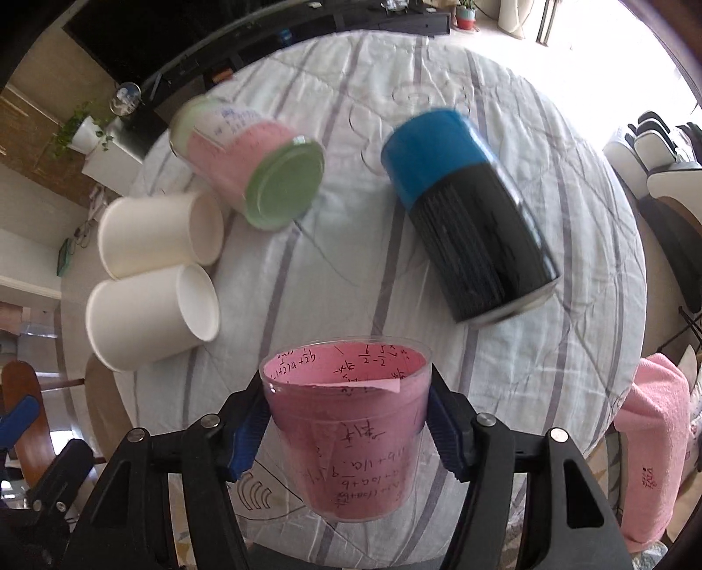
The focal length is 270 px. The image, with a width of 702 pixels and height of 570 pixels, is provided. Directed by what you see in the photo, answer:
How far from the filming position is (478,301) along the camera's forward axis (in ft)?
0.36

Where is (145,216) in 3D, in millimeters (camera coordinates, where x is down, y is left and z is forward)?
(-58, 139, 142)

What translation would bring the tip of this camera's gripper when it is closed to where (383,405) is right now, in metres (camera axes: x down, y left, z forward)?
(-0.003, -0.011, -0.049)

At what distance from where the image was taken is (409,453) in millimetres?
91

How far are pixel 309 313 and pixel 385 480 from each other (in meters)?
0.11

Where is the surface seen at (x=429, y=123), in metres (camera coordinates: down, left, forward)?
(-0.092, -0.043, 0.114)

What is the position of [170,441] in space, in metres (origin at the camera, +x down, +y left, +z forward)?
(0.046, 0.058, 0.066)

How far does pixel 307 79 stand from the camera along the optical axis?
210 millimetres

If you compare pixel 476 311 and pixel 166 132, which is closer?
pixel 476 311

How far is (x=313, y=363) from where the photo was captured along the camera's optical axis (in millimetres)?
121

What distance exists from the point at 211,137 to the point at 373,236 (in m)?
0.13

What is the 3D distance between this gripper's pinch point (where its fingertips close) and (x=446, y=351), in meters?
0.06

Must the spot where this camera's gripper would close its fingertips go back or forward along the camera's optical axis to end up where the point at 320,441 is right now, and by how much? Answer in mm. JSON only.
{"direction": "back", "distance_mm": 48}

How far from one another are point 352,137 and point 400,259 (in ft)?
0.36

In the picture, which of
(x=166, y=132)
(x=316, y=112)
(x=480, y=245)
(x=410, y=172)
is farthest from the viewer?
(x=166, y=132)

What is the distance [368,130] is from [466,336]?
6.71 inches

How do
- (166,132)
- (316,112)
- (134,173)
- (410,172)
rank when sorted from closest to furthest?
(410,172) < (316,112) < (166,132) < (134,173)

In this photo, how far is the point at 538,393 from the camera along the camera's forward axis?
0.438 ft

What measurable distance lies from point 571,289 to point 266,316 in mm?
211

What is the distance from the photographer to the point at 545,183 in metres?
0.15

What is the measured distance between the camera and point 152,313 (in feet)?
0.43

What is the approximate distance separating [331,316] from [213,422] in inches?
4.09

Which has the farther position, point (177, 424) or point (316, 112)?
point (316, 112)

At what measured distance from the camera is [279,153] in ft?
0.42

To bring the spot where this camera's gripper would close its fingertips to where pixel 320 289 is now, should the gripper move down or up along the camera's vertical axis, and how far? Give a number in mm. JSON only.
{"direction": "up", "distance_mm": 43}

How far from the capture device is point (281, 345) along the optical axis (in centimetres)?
16.9
